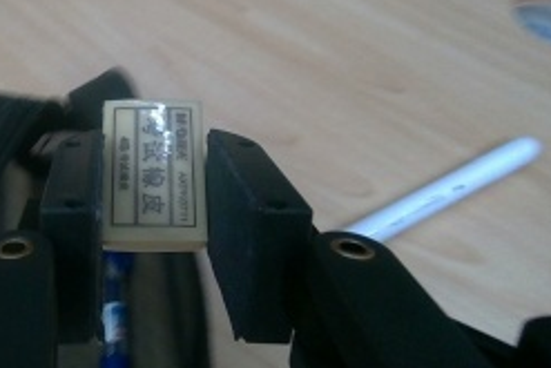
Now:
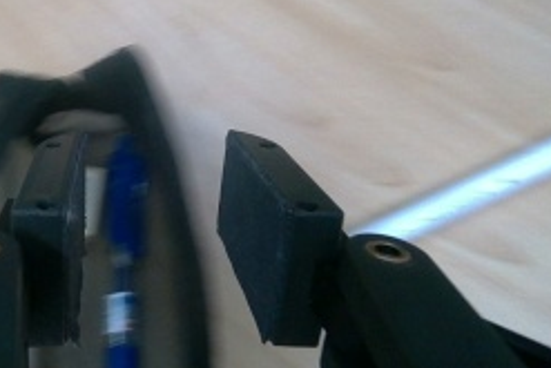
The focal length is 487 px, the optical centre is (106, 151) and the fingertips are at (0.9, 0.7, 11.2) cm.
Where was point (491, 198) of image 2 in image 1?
[443, 202]
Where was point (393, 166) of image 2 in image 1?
[357, 178]
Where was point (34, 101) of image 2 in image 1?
[29, 121]
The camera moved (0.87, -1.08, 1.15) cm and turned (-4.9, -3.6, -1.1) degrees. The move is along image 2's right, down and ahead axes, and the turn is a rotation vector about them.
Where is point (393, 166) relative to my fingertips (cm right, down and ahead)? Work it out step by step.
Match in image 1: (357, 178)
Lens distortion: small
Corrected for the turn = (357, 178) rotated by (4.9, 3.6, 1.1) degrees = (396, 142)
Shift in y = 142 - 166 = -24 px
Pixels from centre = 142 - 151 = -9 px
Depth = (focal length * move down - pixels from centre * move ahead) / shift = (487 * (-1.08) - (-9) * 1.15) / (-24) = (-525.96 - (-10.35)) / (-24) = -515.61 / (-24) = 21.5 cm
Right of the camera = (x - centre x) * depth / focal length = (393 - 106) * 21.5 / 487 = 12.7 cm
Down from the camera = (y - centre y) * depth / focal length = (166 - 151) * 21.5 / 487 = 0.7 cm
Offset = (right, down, depth) - fingertips = (12.7, 0.7, 21.5) - (0.9, 0.7, 11.2) = (11.8, 0.0, 10.3) cm
Between the fingers? no
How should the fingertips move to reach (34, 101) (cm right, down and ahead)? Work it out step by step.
Match in image 1: (29, 121)
Lens distortion: small
Corrected for the turn = (29, 121) rotated by (4.9, 3.6, 1.1) degrees = (61, 78)
Shift in x = 61 - 34 = 27 px
Pixels from centre = 61 - 106 = -45 px
Depth = (focal length * move right - pixels from centre * move ahead) / shift = (487 * 0.87 - (-45) * 1.15) / 27 = (423.69 - (-51.75)) / 27 = 475.44 / 27 = 17.6 cm
Right of the camera = (x - centre x) * depth / focal length = (34 - 106) * 17.6 / 487 = -2.6 cm
Down from the camera = (y - centre y) * depth / focal length = (101 - 151) * 17.6 / 487 = -1.8 cm
Offset = (right, down, depth) - fingertips = (-2.6, -1.8, 17.6) - (0.9, 0.7, 11.2) = (-3.5, -2.5, 6.4) cm
Between the fingers? no
